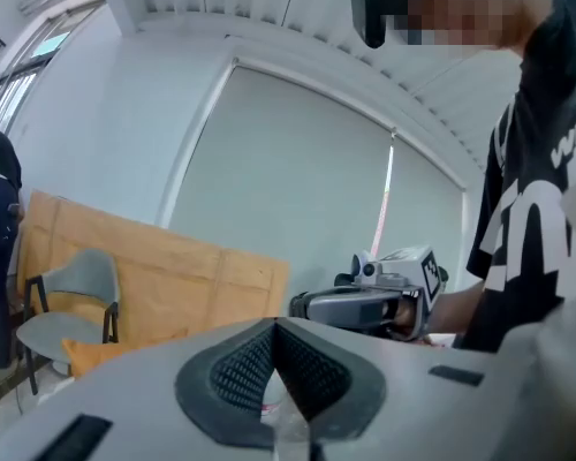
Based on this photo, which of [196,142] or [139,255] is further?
[196,142]

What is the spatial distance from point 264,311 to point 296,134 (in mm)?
1364

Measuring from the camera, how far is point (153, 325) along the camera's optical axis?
78.6 cm

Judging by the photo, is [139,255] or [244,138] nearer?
[139,255]

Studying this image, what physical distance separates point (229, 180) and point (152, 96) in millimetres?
879

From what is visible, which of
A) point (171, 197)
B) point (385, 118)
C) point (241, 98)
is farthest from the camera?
point (385, 118)

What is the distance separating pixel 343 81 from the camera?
1296 mm

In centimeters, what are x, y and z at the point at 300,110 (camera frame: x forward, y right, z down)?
(135.4, 12.4, -106.5)

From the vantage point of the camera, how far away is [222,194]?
1.152m

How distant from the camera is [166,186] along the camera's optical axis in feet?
2.928

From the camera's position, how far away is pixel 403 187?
1.714 m

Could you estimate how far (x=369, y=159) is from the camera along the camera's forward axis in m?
1.570

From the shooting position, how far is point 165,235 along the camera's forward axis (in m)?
0.840

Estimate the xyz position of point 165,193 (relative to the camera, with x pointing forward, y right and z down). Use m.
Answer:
(0.900, -0.749, -0.233)

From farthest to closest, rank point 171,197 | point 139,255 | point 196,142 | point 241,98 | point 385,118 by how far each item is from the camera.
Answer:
point 385,118 → point 241,98 → point 196,142 → point 171,197 → point 139,255

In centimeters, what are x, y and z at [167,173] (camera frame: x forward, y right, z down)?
(88.2, -72.9, -35.2)

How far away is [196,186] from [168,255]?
0.521 meters

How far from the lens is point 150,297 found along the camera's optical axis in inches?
31.22

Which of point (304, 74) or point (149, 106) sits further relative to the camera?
point (304, 74)

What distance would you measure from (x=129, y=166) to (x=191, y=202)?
0.483 metres

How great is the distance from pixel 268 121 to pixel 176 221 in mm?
1058

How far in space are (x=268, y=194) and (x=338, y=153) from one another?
748mm

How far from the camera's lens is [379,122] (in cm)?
159.9
